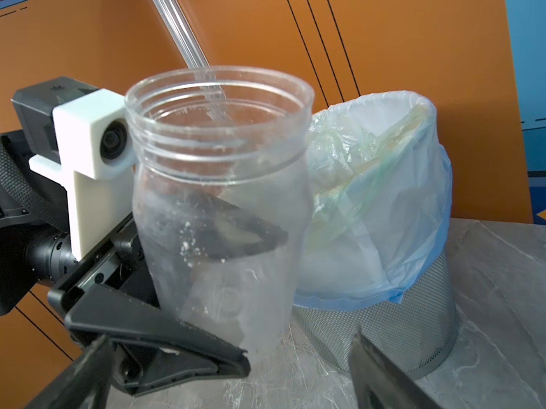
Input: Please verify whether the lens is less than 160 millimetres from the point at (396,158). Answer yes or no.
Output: No.
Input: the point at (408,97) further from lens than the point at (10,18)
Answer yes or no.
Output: No.
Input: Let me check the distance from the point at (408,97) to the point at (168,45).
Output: 659 millimetres.
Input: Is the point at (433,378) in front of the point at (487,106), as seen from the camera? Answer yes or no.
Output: Yes.
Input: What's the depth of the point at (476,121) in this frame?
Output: 450 millimetres.
